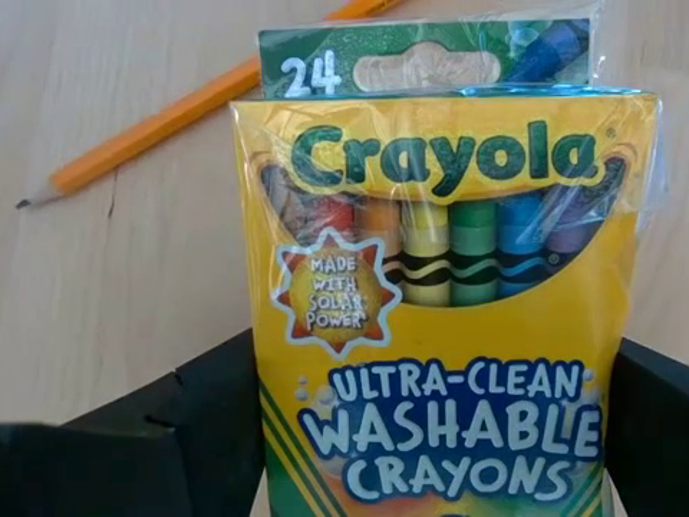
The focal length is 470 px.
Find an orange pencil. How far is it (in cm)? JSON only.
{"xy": [238, 79], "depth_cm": 14.8}
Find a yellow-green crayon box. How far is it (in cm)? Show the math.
Position in the image: (434, 402)
Opposite edges: (251, 306), (629, 301)
Size in pixels = √((629 − 251)² + (306 − 301)²) = 378 px
True size ≈ 6.5 cm
Distance from the camera = focal length × true size ÷ size in pixels = 470 × 6.5 ÷ 378 = 8.1 cm
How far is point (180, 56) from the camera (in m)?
0.151
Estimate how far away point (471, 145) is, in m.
0.074
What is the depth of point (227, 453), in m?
0.072
